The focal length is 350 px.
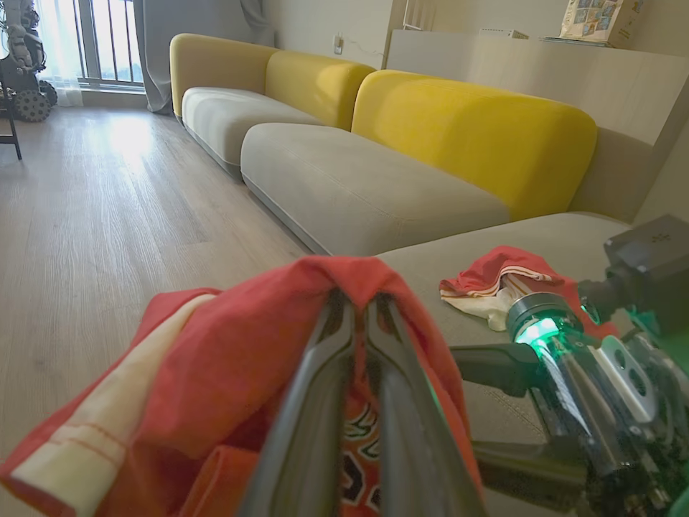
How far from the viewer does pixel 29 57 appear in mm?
2314

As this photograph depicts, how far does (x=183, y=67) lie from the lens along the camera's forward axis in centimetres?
250.0

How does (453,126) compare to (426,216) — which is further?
(453,126)

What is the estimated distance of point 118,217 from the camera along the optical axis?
138.7cm

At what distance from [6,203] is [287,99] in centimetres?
164.2

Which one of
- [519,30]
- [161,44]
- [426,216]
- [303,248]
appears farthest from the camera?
[161,44]

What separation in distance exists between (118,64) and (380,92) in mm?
2711

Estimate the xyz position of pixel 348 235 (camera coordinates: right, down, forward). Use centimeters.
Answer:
(1.1, -6.8, 103.0)

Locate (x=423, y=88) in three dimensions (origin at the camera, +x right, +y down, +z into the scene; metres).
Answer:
(0.335, -0.729, 1.467)

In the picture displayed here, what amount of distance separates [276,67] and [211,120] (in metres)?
0.869

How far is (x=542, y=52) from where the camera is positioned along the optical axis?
1.292 m

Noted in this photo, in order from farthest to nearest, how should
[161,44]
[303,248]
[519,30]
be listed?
[161,44]
[519,30]
[303,248]

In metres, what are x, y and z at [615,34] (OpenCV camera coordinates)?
(0.976, -0.812, 1.145)

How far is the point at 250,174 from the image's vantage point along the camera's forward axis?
1.617 meters

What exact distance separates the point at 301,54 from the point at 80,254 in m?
1.898

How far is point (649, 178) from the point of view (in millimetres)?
1185

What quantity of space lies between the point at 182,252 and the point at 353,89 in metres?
1.267

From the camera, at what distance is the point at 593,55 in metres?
1.146

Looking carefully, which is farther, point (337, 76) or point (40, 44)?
point (40, 44)

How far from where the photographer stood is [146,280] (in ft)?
3.497

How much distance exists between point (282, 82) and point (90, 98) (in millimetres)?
1740

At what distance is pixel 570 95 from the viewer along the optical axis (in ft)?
4.027

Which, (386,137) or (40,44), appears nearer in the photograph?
(386,137)
